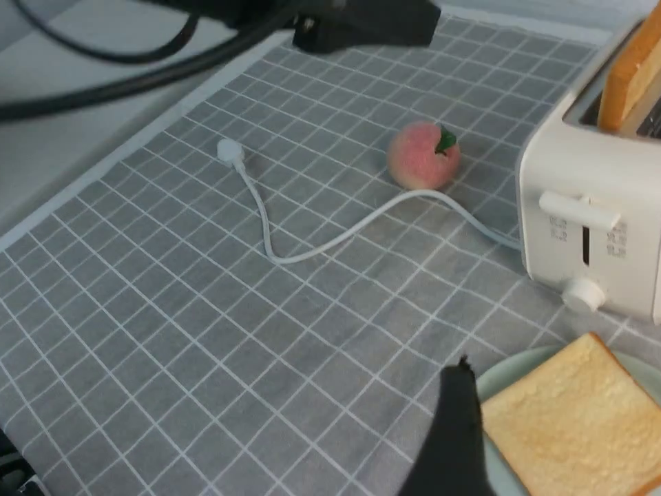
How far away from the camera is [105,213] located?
0.881 meters

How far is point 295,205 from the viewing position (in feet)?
2.490

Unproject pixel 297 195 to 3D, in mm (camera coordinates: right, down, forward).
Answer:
(-40, -64, 770)

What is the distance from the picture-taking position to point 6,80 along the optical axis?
1.393 meters

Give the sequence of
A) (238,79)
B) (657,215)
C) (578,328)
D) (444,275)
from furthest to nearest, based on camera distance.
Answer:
(238,79) → (444,275) → (578,328) → (657,215)

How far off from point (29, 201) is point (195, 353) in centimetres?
49.9

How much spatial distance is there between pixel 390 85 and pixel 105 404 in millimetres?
540

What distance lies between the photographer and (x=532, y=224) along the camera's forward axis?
476 millimetres

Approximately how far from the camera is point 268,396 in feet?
1.904

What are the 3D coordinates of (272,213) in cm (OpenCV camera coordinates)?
(-7.0, -4.1, 76.3)

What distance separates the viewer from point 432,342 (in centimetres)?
55.7

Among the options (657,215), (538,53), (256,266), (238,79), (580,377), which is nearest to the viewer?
(657,215)

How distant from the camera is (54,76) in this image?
131.7 centimetres

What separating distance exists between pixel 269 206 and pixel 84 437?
1.055 feet

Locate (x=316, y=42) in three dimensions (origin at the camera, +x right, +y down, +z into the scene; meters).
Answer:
(-0.006, -0.093, 0.286)

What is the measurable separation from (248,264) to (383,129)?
253mm

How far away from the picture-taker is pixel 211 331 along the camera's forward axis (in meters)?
0.663

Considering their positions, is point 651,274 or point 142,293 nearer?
point 651,274

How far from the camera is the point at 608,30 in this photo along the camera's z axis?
78.9cm

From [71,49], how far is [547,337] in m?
1.247

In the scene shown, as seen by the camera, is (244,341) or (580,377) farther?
(244,341)

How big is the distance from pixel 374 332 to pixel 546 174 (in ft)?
0.754
